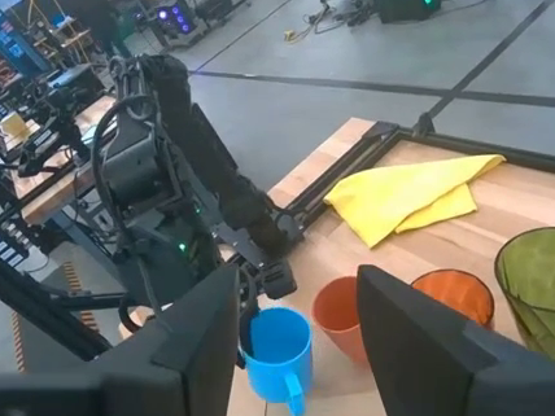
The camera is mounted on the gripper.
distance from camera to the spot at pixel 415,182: 798 mm
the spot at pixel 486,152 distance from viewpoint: 777 mm
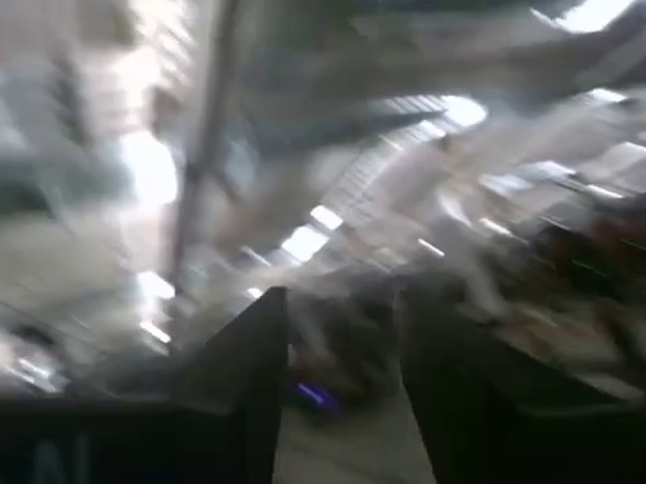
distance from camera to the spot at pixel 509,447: 66 mm
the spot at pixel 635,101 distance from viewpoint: 2910 mm
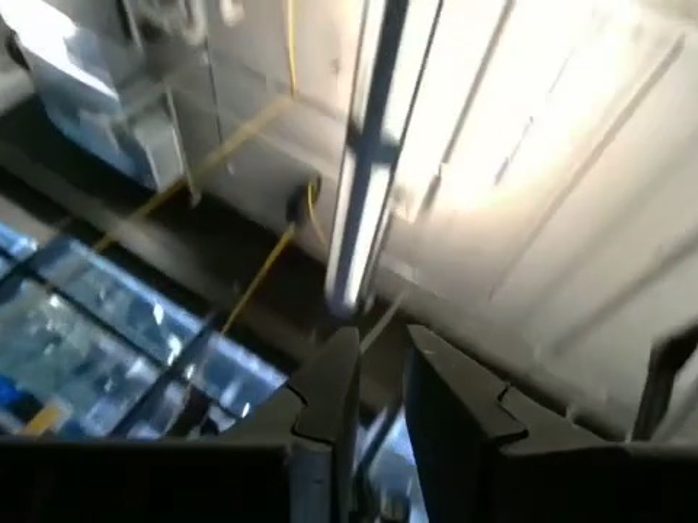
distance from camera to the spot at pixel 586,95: 1309 mm
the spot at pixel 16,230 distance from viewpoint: 2536 mm
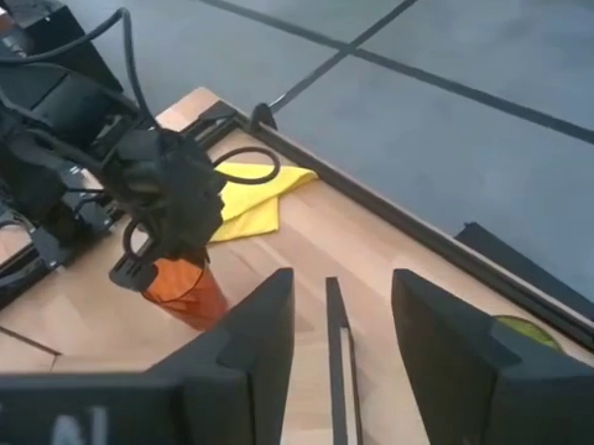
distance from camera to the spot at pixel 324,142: 2043 mm
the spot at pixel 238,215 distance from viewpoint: 688 mm
